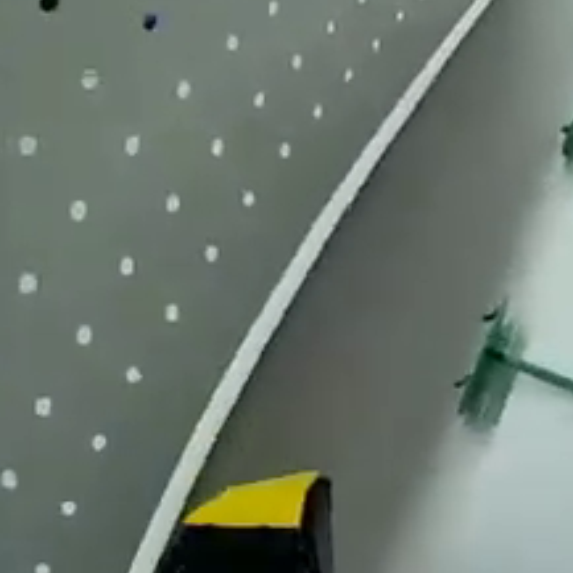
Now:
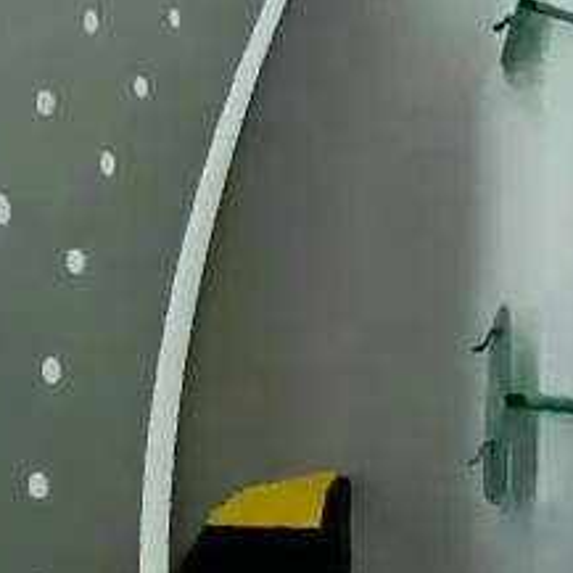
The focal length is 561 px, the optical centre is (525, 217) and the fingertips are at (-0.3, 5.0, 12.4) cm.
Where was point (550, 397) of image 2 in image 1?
[527, 363]
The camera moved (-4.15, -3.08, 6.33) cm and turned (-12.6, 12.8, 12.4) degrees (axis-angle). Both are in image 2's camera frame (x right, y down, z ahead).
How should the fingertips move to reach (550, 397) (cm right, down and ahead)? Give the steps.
Match in image 1: (527, 363)
Lens distortion: small
Without the rotation = (527, 363) rotated by (12.6, -12.8, -12.4) degrees = (420, 248)
Disparity in y = 248 − 397 = -149 px
Pixels from centre = 248 − 217 = 31 px
Depth = (focal length × move down − pixels from centre × move ahead) ÷ disparity = (561 × (-3.08) − 31 × 6.33) ÷ (-149) = (-1727.88 − 196.23) ÷ (-149) = -1924.11 ÷ (-149) = 12.9 cm
Right of the camera = (x − centre x) × depth ÷ focal length = (550 − 525) × 12.9 ÷ 561 = 0.6 cm
Down from the camera = (y − centre y) × depth ÷ focal length = (397 − 217) × 12.9 ÷ 561 = 4.1 cm
From the fingertips = (right, down, depth) − fingertips = (0.6, 4.1, 12.9) − (-0.3, 5.0, 12.4) = (0.9, -0.9, 0.5) cm
Between the fingers? maybe
